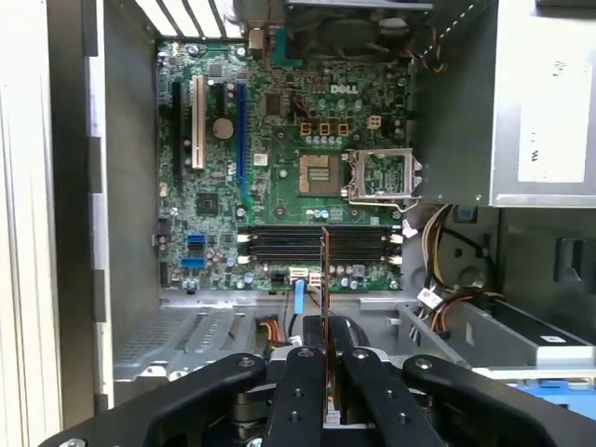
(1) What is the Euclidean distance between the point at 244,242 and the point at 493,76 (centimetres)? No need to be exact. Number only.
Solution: 24
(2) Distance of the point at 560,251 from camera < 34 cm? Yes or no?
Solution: yes
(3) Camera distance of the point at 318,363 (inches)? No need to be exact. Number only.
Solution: 4
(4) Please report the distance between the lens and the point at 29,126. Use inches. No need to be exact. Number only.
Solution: 14
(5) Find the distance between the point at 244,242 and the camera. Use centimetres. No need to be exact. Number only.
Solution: 36
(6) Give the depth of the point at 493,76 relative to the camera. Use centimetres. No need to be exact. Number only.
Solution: 23
